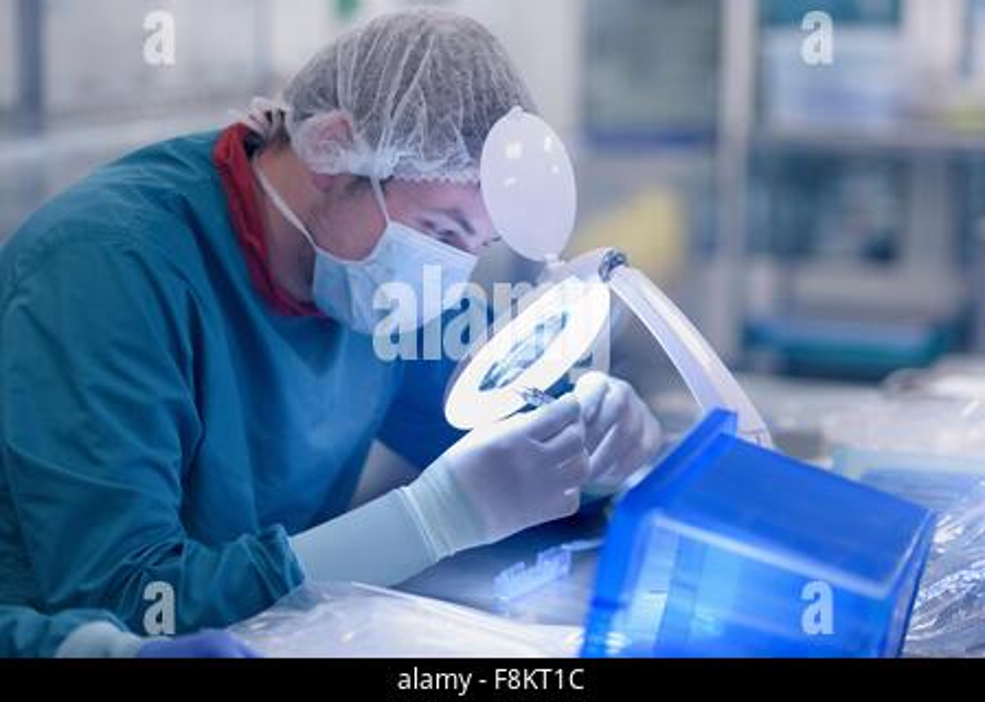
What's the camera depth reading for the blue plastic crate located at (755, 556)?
~2.01 m

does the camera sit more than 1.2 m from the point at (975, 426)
Yes

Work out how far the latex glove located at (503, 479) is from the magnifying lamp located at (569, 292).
~0.18 m

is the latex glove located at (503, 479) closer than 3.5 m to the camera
Yes

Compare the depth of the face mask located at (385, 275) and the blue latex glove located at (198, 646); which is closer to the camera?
The blue latex glove

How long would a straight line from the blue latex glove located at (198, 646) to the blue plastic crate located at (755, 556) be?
~0.43 m

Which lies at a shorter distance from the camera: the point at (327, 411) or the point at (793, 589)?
The point at (793, 589)

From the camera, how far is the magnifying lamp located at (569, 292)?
~2.32 m

